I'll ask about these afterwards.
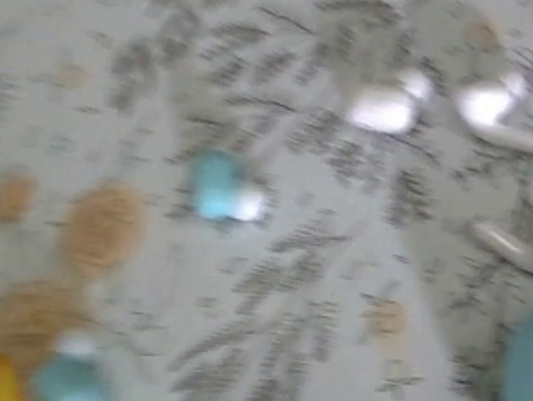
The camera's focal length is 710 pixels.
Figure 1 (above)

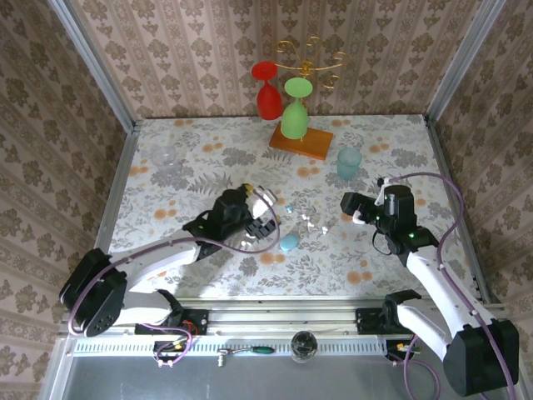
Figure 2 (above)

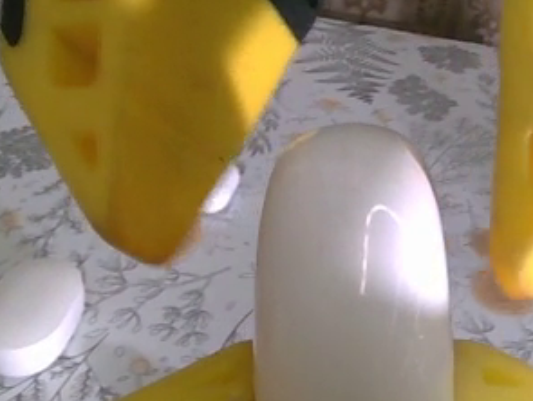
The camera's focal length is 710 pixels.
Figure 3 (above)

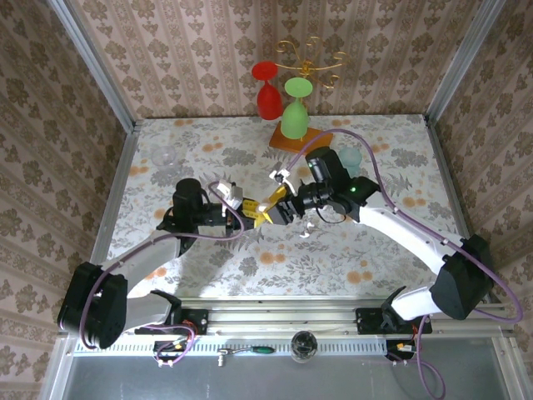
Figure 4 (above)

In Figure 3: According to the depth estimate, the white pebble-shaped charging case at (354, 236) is 3 inches from the camera.
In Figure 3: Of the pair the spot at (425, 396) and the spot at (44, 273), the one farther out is the spot at (44, 273).
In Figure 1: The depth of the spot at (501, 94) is 8 inches.
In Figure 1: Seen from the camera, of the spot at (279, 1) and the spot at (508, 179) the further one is the spot at (279, 1).
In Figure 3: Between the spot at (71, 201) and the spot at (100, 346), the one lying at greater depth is the spot at (71, 201).
